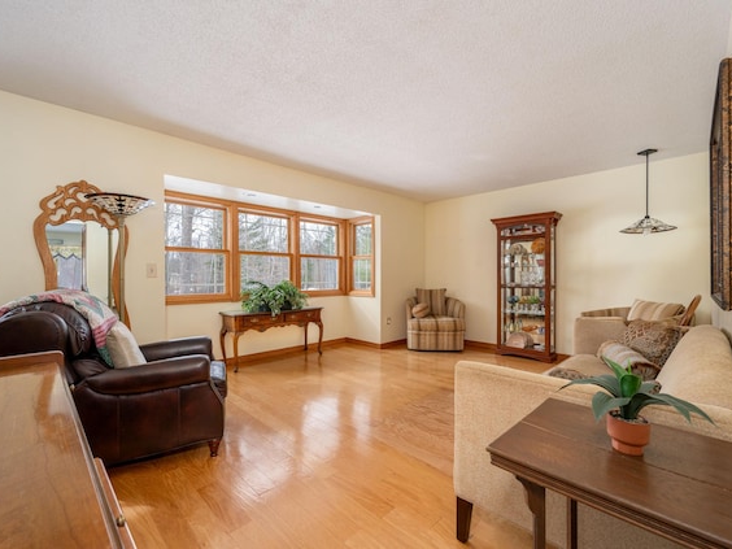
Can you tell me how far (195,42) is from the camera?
183cm

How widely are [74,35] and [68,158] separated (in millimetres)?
1148

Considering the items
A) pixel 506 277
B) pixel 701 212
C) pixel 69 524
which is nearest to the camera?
pixel 69 524

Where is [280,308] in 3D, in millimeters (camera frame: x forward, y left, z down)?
(4194, 1058, 417)

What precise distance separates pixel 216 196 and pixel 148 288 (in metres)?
1.44

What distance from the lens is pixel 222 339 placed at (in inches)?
156

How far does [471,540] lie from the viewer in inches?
57.1

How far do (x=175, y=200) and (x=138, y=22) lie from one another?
7.56 ft

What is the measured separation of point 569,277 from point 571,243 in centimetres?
43

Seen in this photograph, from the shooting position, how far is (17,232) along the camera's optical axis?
2.35 m

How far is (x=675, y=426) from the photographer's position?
1.02 metres

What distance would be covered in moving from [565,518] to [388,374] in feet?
8.66

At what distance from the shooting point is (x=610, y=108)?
2652 millimetres

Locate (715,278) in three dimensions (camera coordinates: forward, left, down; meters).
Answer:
(2.10, -2.07, 0.02)

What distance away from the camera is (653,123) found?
2.94m

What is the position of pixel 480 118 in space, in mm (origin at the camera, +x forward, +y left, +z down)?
(2768, -911, -1244)

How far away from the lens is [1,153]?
228 cm

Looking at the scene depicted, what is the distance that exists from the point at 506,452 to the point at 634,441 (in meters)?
0.30

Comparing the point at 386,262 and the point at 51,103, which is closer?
the point at 51,103

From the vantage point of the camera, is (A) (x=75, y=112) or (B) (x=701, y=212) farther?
(B) (x=701, y=212)

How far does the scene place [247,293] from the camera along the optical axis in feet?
14.0

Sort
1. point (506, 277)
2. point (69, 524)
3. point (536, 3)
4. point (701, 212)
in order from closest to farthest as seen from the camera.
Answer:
point (69, 524)
point (536, 3)
point (701, 212)
point (506, 277)

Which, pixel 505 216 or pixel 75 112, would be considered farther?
pixel 505 216
